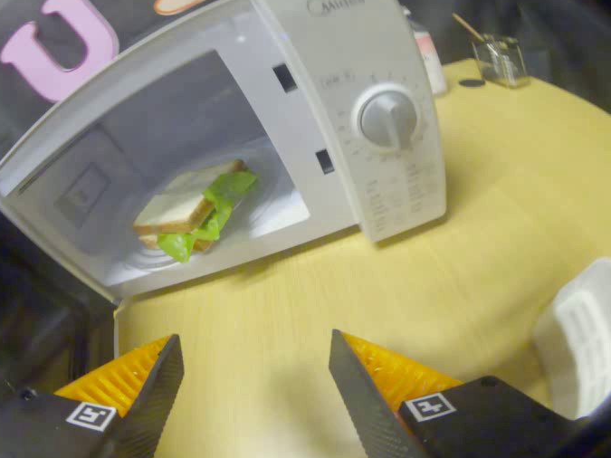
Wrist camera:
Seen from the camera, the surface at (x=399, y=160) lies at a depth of 20.8cm.
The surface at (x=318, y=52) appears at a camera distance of 14.4cm.
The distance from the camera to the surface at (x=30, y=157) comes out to 16.2cm.
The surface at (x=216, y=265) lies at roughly 30.0cm from the camera.
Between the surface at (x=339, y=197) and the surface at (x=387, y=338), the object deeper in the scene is the surface at (x=339, y=197).
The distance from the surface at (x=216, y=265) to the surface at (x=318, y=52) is 25.1cm.
